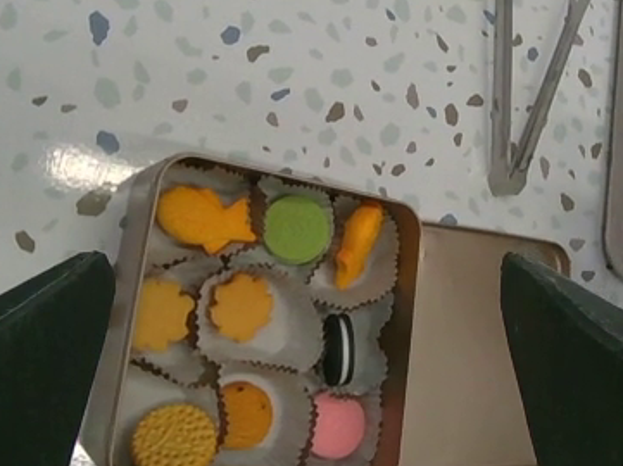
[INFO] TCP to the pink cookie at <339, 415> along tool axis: 0.084 metres.
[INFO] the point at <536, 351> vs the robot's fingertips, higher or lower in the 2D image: Lower.
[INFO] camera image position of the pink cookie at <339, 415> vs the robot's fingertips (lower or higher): Lower.
